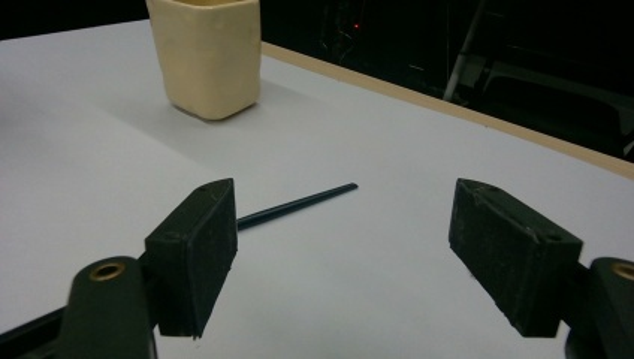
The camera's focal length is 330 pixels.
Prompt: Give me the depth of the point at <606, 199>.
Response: Depth: 29.2 cm.

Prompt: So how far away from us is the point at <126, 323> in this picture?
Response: I'd say 4.9 cm.

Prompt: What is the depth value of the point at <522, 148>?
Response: The point at <522, 148> sits about 34.9 cm away.

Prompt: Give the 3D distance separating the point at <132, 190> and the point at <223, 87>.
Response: Somewhere around 12.9 cm.

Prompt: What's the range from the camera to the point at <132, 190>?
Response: Around 25.0 cm.

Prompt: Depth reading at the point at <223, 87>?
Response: 31.6 cm.

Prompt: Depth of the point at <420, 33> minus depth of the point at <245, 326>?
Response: By about 159.3 cm.

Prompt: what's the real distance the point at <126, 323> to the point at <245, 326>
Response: The distance is about 14.0 cm.

